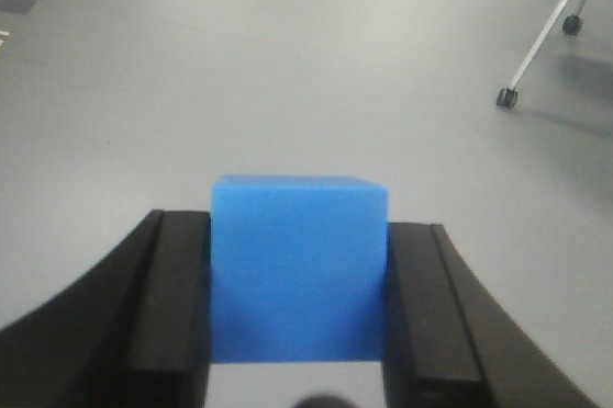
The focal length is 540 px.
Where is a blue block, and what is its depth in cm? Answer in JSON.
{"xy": [300, 241], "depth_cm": 12.2}
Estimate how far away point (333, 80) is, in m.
1.515
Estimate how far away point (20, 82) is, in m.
1.377
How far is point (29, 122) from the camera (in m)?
1.304
